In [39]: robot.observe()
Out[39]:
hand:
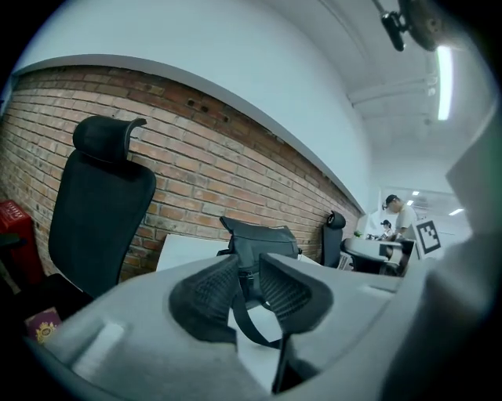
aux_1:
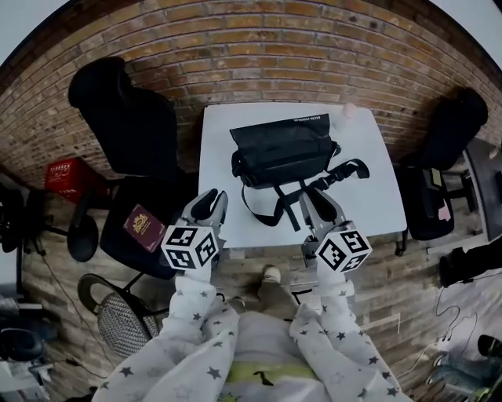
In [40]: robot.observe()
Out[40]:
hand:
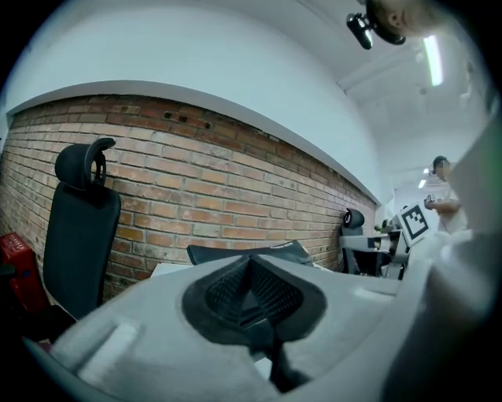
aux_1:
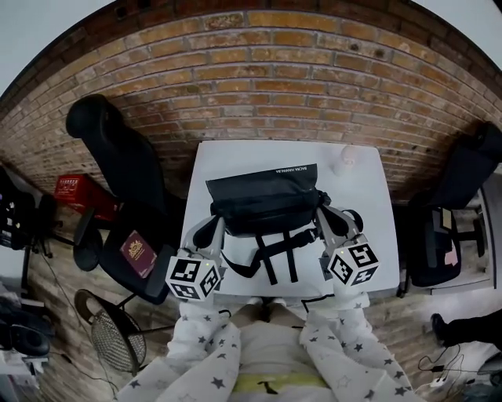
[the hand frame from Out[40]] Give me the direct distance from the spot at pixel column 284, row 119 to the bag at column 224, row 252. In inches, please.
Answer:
23.4
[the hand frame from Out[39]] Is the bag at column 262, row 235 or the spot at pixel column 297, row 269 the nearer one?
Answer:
spot at pixel column 297, row 269
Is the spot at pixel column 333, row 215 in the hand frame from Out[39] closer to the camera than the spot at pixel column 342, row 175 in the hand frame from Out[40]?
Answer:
no
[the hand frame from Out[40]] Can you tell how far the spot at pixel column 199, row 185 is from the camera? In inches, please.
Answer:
18.2
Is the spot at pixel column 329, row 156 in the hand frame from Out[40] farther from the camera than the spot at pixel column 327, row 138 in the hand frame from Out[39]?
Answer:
no
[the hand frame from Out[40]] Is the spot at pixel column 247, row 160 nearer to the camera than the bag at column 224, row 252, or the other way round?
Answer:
bag at column 224, row 252
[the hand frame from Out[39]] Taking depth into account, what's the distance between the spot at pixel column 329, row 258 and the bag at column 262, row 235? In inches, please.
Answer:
42.9
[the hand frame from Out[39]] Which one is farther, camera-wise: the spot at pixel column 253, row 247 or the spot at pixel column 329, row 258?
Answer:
spot at pixel column 329, row 258
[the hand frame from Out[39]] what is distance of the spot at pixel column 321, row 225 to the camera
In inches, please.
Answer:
43.1
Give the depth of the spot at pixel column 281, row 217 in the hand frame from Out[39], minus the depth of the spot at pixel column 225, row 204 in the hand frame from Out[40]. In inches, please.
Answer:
11.4
